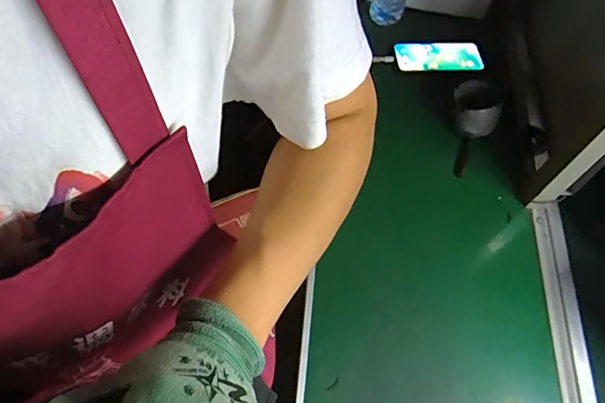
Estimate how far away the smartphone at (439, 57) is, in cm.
81.8
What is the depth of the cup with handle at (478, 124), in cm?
72.4
